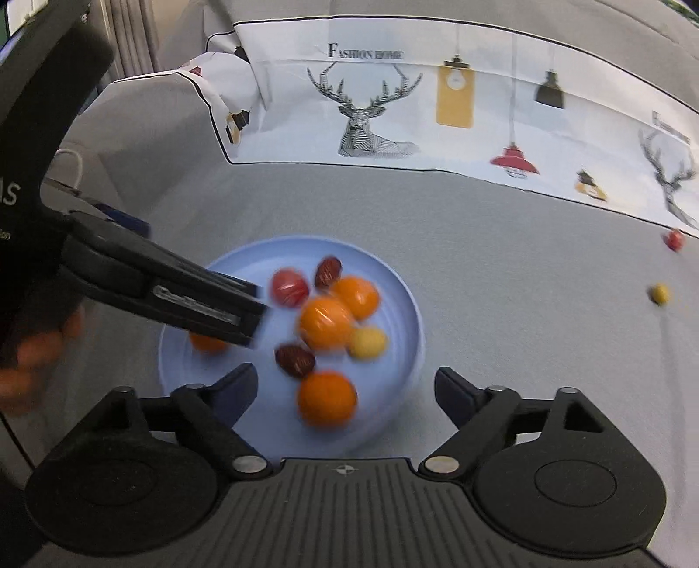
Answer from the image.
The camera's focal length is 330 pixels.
Q: Who's farther from the camera here, the spot at pixel (504, 242) or the spot at pixel (505, 369)?
A: The spot at pixel (504, 242).
Q: Please tell me the depth of the spot at pixel (473, 339) as seen from the camera.
A: 9.5 inches.
Q: Check if the spot at pixel (596, 204) is closer to camera than the spot at pixel (129, 157).
A: No.
Q: Is the spot at pixel (145, 219) less than 7 inches away from where the picture was taken?
A: No.
